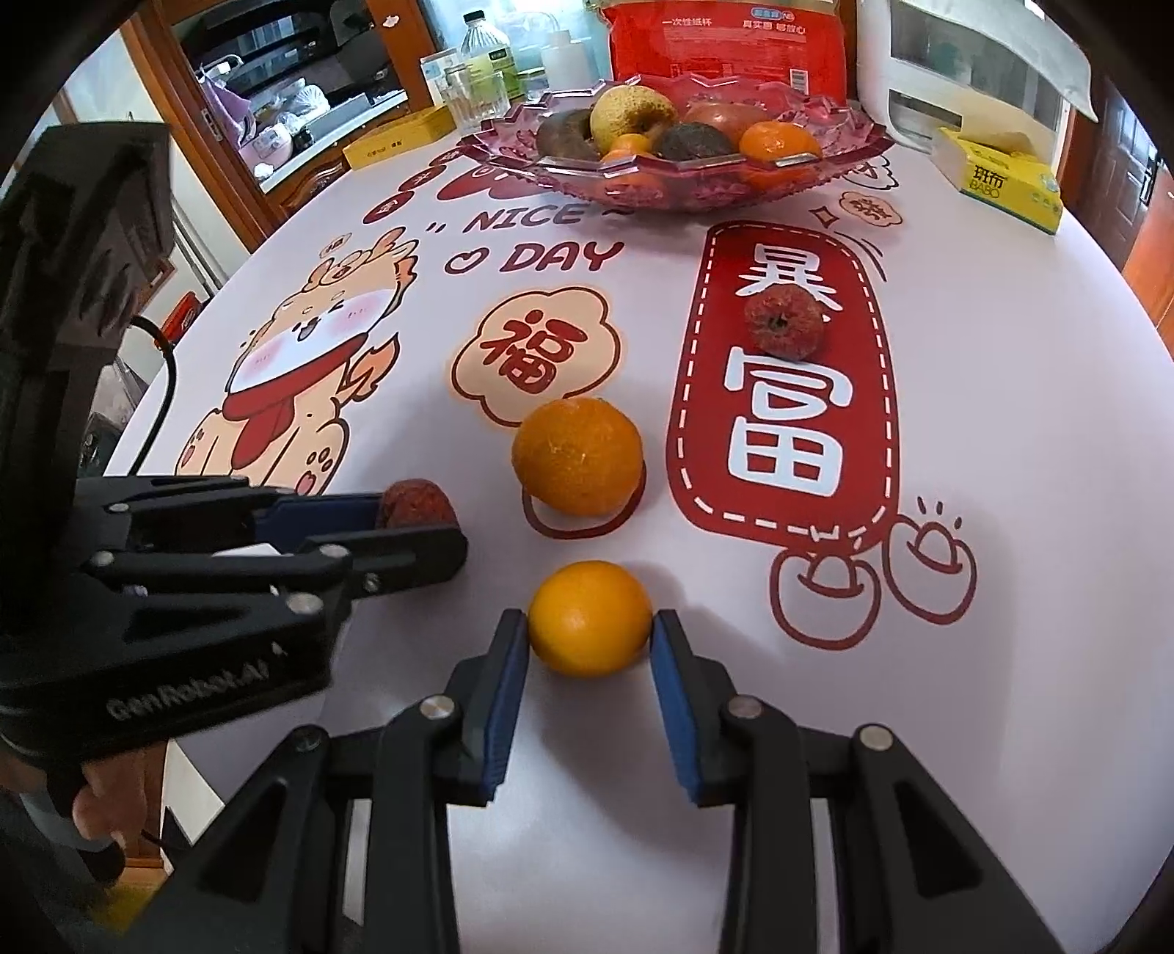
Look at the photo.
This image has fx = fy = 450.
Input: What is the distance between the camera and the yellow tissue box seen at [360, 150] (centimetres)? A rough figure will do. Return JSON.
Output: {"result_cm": 48}
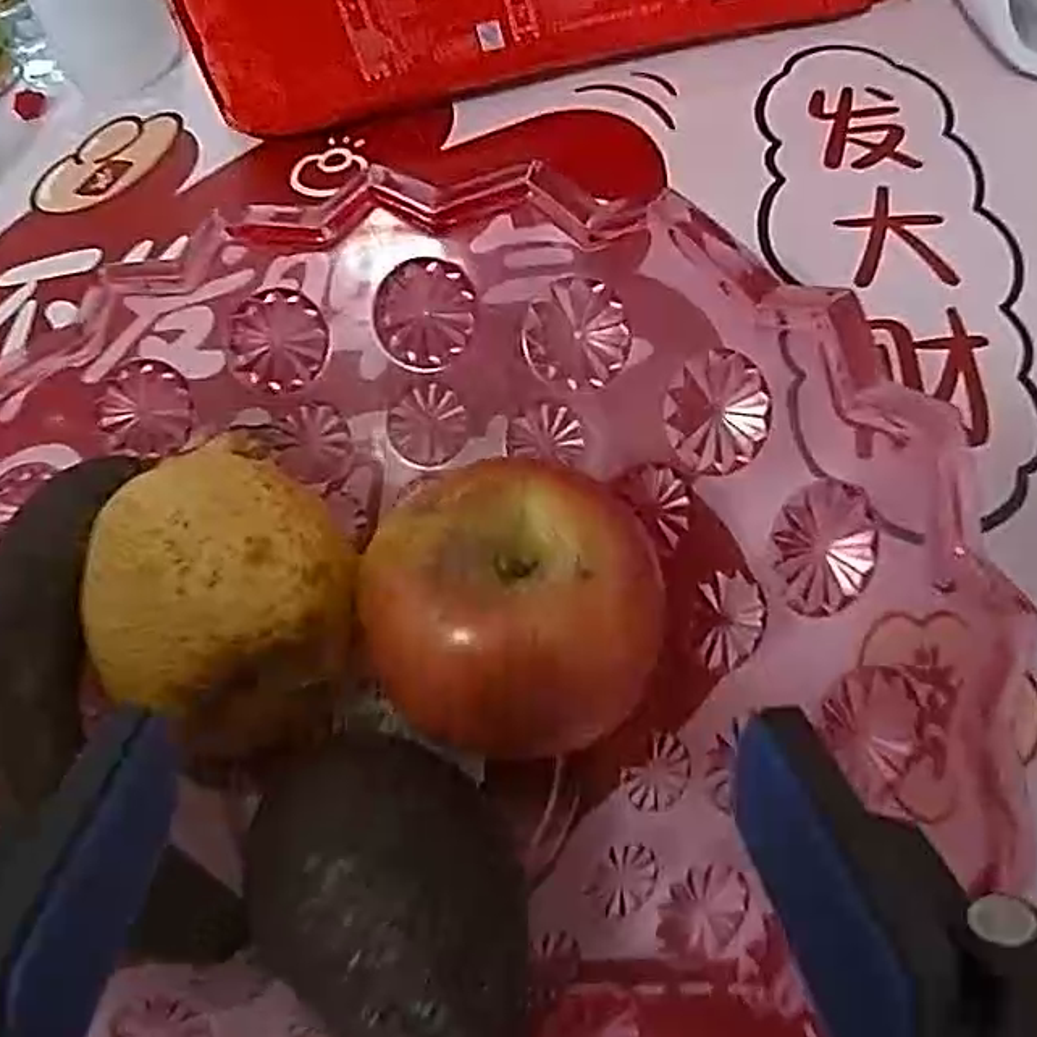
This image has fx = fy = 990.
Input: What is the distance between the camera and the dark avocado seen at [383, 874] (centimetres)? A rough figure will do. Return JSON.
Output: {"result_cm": 17}
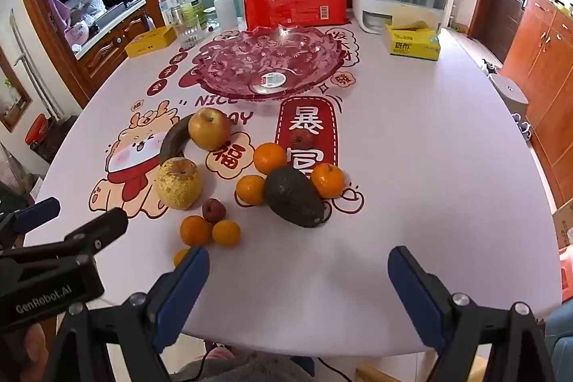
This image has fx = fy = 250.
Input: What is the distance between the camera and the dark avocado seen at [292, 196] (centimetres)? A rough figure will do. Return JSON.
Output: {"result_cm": 27}
